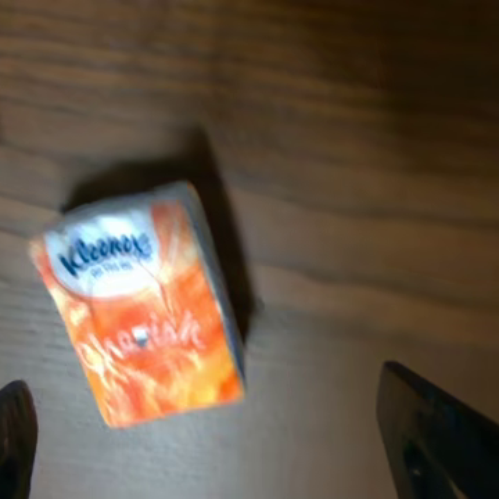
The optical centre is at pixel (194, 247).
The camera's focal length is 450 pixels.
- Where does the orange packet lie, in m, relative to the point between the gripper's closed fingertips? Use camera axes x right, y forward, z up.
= (-0.021, 0.042, 0.032)
